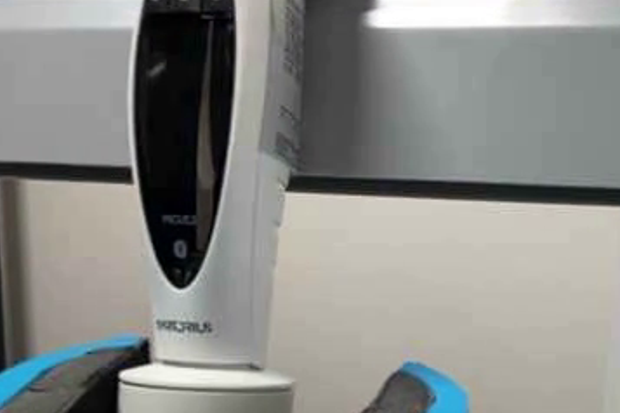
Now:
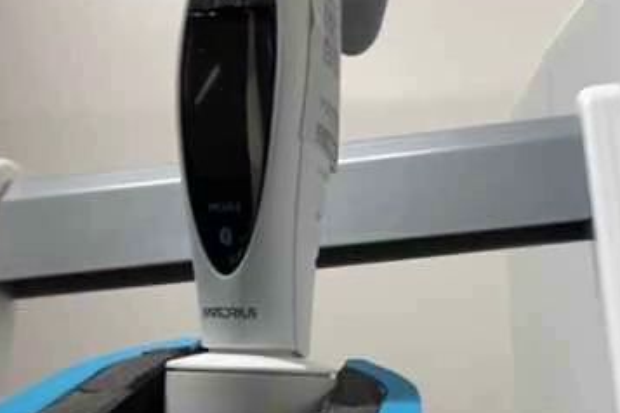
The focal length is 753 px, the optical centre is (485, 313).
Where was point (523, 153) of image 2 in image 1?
out of view
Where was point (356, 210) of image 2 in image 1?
[419, 116]
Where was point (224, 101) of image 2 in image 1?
moved
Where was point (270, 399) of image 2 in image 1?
moved
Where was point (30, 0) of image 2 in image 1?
out of view
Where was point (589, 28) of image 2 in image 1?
out of view
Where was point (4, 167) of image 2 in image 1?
out of view
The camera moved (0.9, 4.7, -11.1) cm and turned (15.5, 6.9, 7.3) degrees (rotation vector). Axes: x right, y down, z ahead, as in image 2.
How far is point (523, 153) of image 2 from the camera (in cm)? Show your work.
Match in image 1: out of view, so can't triangulate
Depth ~ 30.4 cm
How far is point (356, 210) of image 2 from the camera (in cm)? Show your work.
Match in image 1: (419, 116)
Lens distortion: small
Without the rotation = (419, 116) rotated by (-15.5, -6.9, -7.3) degrees = (318, 338)
Parallax in y = 338 - 210 = 128 px
Pixels from centre = 338 - 313 = 25 px
Depth = (focal length * move down - pixels from centre * move ahead) / parallax = (753 * 4.7 - 25 * (-11.1)) / 128 = (3539.1 - (-277.5)) / 128 = 3816.6 / 128 = 29.8 cm
